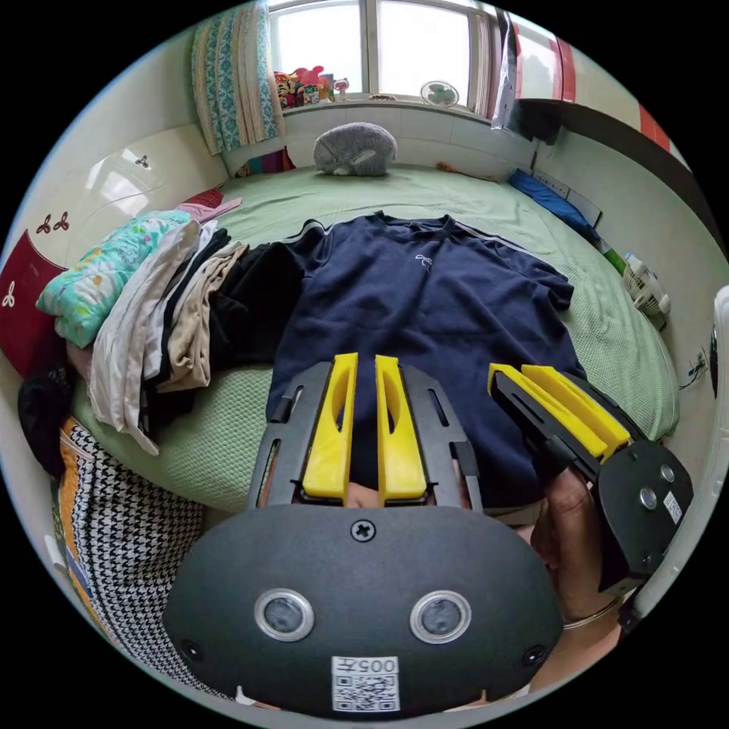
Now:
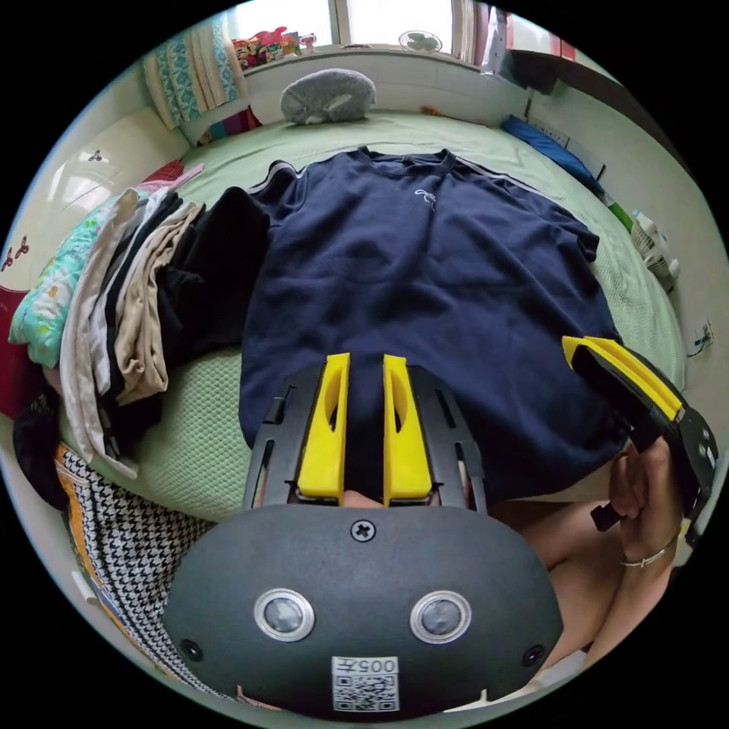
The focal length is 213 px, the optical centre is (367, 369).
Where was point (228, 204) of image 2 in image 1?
[272, 255]
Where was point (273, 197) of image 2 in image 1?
[305, 249]
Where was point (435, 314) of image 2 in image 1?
[419, 354]
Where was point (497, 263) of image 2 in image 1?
[473, 316]
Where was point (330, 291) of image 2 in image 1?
[343, 331]
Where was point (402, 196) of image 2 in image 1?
[405, 259]
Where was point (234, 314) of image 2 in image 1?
[269, 339]
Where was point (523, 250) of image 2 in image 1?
[499, 305]
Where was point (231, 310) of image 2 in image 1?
[267, 336]
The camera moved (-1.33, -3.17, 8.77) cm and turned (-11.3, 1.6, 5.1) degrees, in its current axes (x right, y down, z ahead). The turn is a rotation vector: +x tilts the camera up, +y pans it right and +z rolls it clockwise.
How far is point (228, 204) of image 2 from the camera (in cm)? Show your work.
In image 1: (272, 255)
Lens distortion: too large to triangulate
Estimated depth: about 19.5 cm
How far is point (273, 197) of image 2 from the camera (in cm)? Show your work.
In image 1: (305, 249)
Lens distortion: too large to triangulate
Estimated depth: about 30.4 cm
